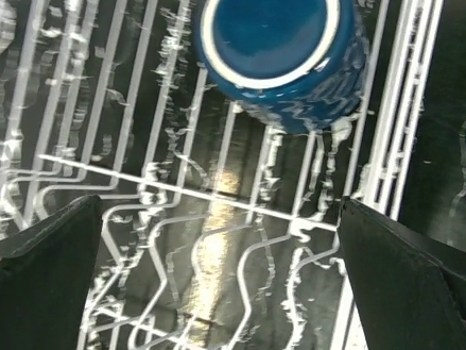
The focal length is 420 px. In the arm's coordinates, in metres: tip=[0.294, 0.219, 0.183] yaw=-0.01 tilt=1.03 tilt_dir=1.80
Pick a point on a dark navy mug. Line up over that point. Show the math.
Dark navy mug: at (282, 45)
Where the gripper would land: (303, 206)
Offset right in the picture ≈ 0.013 m, after correcting for the viewing angle (in raw pixels, the point is left of the landing spot)
Offset up in the picture ≈ 0.079 m
Picture right, in the arm's axes = (cos(yaw), sin(yaw)) = (cos(-0.01), sin(-0.01)) = (1.000, -0.010)
Picture up, in the arm's axes = (-sin(yaw), cos(yaw)) = (0.010, 1.000)
Move = offset right · picture right + offset up · picture up = 0.013 · (1.000, -0.010) + 0.079 · (0.010, 1.000) = (0.014, 0.079) m
Target = tip + move = (0.294, 0.219) + (0.014, 0.079) = (0.308, 0.298) m
Length of the move = √(0.014² + 0.079²) = 0.080 m
Lined up before the move (within 0.02 m)? 0.080 ≥ 0.02, so no
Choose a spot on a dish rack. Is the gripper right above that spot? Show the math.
Dish rack: at (98, 103)
Where the gripper would land: (303, 206)
Offset right in the picture ≈ -0.179 m
Offset up in the picture ≈ 0.092 m
Picture right, in the arm's axes = (cos(yaw), sin(yaw)) = (cos(-0.01), sin(-0.01)) = (1.000, -0.010)
Picture up, in the arm's axes = (-sin(yaw), cos(yaw)) = (0.010, 1.000)
Move = offset right · picture right + offset up · picture up = -0.179 · (1.000, -0.010) + 0.092 · (0.010, 1.000) = (-0.178, 0.094) m
Target = tip + move = (0.294, 0.219) + (-0.178, 0.094) = (0.116, 0.313) m
Length of the move = √((-0.178)² + 0.094²) = 0.201 m
Lined up (within 0.02 m)? 0.201 ≥ 0.02, so no
